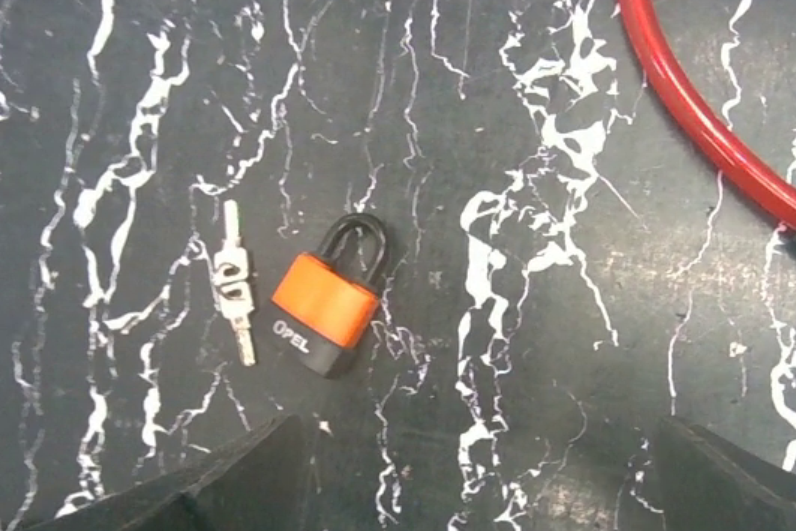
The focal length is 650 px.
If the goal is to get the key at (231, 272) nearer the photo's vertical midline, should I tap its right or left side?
Left.
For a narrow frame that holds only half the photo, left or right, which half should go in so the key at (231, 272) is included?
Left.
